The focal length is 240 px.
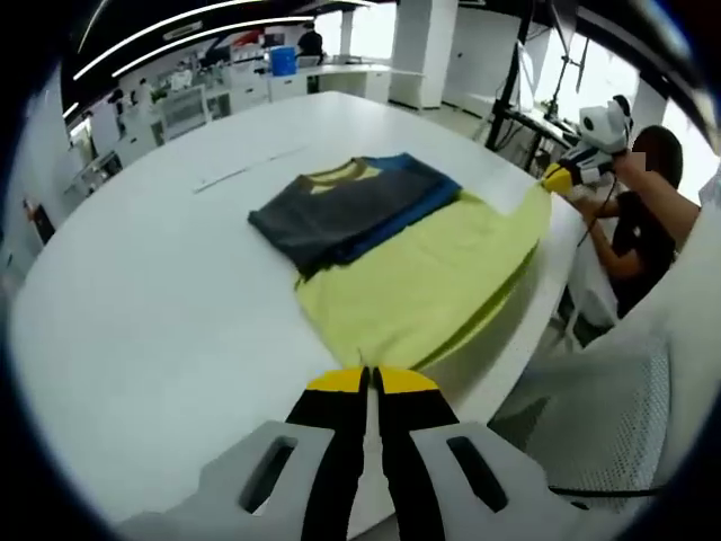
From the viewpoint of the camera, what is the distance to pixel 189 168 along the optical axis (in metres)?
0.432

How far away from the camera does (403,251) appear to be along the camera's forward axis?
301mm

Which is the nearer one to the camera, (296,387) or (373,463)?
(373,463)

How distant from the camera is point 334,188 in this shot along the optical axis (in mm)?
370

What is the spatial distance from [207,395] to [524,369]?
0.336 metres

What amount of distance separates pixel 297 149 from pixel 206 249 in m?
0.314

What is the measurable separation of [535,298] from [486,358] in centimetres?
12.6

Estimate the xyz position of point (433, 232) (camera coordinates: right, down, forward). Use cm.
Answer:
(8.9, -4.8, 32.8)

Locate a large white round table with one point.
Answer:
(147, 293)

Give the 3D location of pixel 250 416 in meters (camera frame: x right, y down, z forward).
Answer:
(-0.110, 0.137, 0.167)

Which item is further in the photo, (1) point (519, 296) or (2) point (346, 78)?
(2) point (346, 78)

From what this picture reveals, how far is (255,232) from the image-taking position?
1.009ft

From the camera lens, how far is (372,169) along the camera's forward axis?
1.372ft

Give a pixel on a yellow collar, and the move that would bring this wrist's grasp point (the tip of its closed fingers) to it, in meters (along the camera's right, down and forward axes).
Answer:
(334, 176), offset (-0.061, -0.209, 0.272)

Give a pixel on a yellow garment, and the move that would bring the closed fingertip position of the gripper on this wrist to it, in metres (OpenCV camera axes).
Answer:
[428, 282], offset (0.070, -0.032, 0.147)

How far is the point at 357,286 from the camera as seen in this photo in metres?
0.263

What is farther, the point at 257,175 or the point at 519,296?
the point at 257,175

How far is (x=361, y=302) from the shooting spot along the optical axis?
0.820ft

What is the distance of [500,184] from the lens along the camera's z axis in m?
0.448

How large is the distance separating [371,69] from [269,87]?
138.1cm
